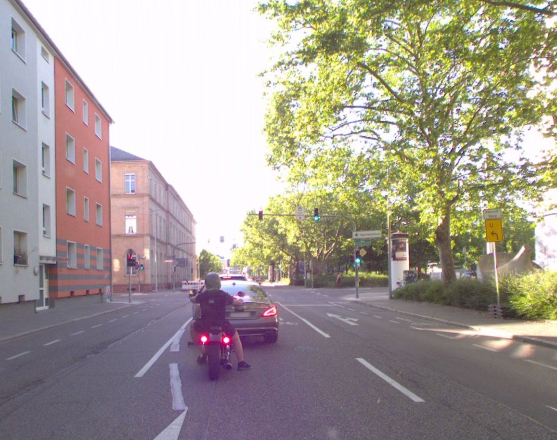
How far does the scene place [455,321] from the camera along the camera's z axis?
15.0 metres

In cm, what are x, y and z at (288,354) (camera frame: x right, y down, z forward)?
(16, 257, 887)

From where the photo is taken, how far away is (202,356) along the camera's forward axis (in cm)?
664

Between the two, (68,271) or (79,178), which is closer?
(68,271)

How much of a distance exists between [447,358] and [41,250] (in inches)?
685

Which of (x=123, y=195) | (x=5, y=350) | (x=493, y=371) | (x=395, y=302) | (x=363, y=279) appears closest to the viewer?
(x=493, y=371)

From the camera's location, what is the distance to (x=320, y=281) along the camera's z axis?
5541cm

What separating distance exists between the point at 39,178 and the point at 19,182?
155 cm

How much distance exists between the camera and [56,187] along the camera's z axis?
2169cm

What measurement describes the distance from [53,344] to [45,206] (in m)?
11.9

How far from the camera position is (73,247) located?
2384 centimetres

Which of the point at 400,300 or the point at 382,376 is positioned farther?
the point at 400,300

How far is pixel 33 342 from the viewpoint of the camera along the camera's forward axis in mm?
11212

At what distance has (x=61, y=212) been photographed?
22023 mm

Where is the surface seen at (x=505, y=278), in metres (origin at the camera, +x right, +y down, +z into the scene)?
(7.38, 1.99, 16.25)

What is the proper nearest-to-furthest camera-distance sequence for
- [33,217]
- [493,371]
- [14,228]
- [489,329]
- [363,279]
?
[493,371] < [489,329] < [14,228] < [33,217] < [363,279]

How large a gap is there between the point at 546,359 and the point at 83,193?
2346cm

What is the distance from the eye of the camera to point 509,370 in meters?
7.56

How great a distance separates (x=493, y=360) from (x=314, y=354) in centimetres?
317

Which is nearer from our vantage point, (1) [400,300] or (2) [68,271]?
(2) [68,271]

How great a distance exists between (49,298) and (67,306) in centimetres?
173

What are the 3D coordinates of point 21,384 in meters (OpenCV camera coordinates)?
(-3.93, 2.47, 6.50)

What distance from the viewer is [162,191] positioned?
187ft
